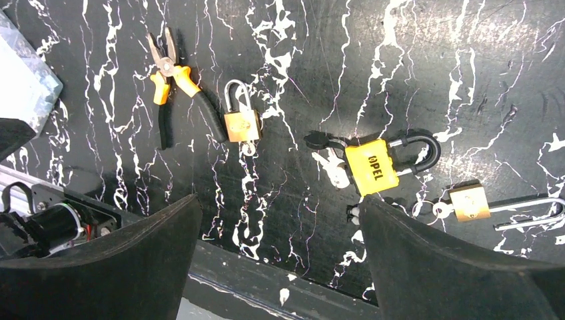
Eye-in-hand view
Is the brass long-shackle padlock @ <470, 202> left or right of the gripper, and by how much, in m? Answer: 0.172 meters to the right, more or less.
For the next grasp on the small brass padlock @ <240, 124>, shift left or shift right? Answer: Left, as far as I can tell.
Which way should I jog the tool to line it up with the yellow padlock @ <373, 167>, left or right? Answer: right
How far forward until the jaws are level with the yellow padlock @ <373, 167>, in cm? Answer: I'd say 7.6 centimeters.
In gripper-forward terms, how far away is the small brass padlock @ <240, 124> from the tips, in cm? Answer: Approx. 14.6 centimeters.
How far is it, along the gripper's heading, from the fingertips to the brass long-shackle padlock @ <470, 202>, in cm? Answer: Looks like 4.9 centimeters.
